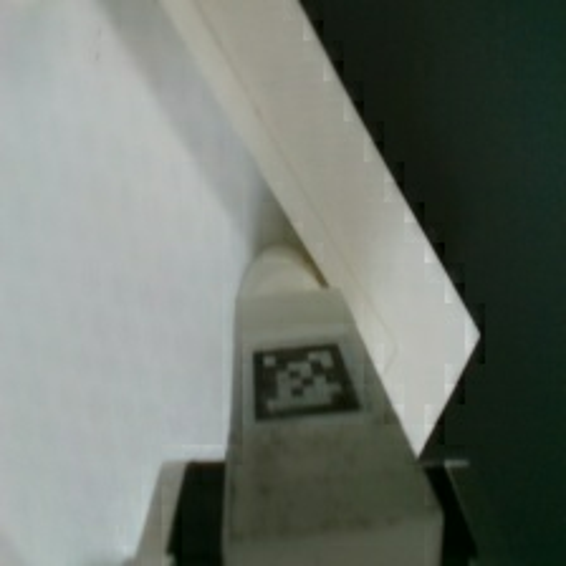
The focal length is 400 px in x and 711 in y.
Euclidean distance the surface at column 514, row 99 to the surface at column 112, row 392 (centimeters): 16
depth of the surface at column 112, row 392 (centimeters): 15
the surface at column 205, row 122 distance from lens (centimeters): 14
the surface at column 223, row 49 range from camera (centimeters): 11
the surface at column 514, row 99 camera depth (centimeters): 15
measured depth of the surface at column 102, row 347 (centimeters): 15
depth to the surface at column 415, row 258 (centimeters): 13
